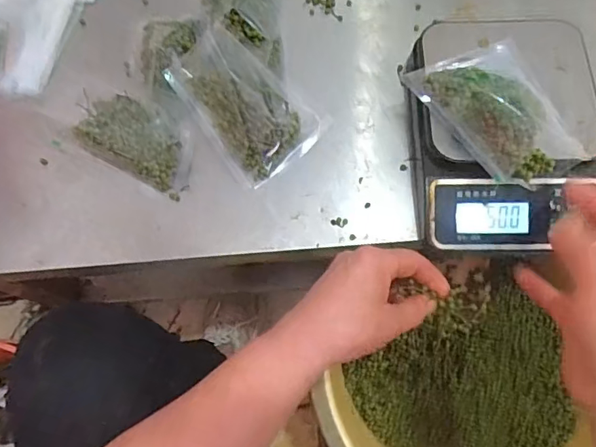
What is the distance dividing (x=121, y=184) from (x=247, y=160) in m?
0.119

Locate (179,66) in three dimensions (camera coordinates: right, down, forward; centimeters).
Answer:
(-11.1, -14.8, 48.3)

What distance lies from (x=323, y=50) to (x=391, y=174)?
15.7 cm

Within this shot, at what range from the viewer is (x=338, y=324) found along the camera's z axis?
1.092 feet

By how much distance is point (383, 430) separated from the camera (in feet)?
1.963

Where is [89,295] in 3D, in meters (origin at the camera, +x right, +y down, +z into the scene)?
(-0.279, 0.096, 0.686)

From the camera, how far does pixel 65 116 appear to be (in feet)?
1.668

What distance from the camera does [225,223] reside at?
1.528ft

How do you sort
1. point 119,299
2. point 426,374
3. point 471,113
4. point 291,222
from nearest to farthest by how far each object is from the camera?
point 471,113, point 291,222, point 426,374, point 119,299

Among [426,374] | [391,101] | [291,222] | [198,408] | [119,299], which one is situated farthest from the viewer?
[119,299]

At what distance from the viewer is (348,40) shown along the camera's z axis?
0.536 m

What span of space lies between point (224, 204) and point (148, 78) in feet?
0.472

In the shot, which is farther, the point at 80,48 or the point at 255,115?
the point at 80,48

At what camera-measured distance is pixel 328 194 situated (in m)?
0.468

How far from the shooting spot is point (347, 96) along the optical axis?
50.5 cm

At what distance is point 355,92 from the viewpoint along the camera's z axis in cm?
50.8

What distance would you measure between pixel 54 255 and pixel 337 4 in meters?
0.384

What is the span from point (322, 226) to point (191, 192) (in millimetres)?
126

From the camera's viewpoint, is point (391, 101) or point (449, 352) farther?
point (449, 352)

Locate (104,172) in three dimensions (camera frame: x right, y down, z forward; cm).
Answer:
(-18.0, -4.8, 47.8)

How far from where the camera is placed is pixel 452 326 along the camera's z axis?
640 millimetres

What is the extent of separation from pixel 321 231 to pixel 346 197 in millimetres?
40

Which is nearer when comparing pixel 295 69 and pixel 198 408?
pixel 198 408
